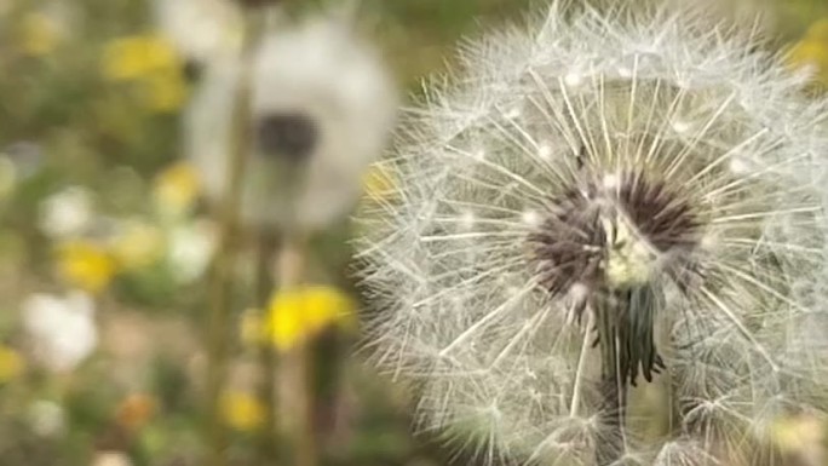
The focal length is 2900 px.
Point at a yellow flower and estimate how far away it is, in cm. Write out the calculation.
Pixel: (304, 314)
Edge pixels: (265, 329), (348, 297)
Size in the image = √((348 - 265)² + (329 - 297)²) = 89 px
True size ≈ 1.7 cm
Distance = focal length × true size / size in the image = 2900 × 1.7 / 89 = 55.4 cm
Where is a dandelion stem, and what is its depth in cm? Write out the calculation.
Pixel: (265, 349)
Edge pixels: (265, 228), (270, 460)
Size in the image = √((270 - 265)² + (460 - 228)²) = 232 px
True size ≈ 4.3 cm
Distance = focal length × true size / size in the image = 2900 × 4.3 / 232 = 53.8 cm
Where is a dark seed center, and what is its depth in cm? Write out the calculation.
Pixel: (287, 136)
Edge pixels: (257, 133), (317, 138)
Size in the image = √((317 - 257)² + (138 - 133)²) = 60 px
True size ≈ 1.2 cm
Distance = focal length × true size / size in the image = 2900 × 1.2 / 60 = 58.0 cm
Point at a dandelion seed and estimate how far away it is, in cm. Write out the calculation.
Pixel: (297, 124)
Edge pixels: (241, 216), (360, 39)
Size in the image = √((360 - 241)² + (216 - 39)²) = 213 px
True size ≈ 4.3 cm
Distance = focal length × true size / size in the image = 2900 × 4.3 / 213 = 58.5 cm
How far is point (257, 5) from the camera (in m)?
0.508
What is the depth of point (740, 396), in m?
0.361
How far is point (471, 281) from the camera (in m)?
0.369
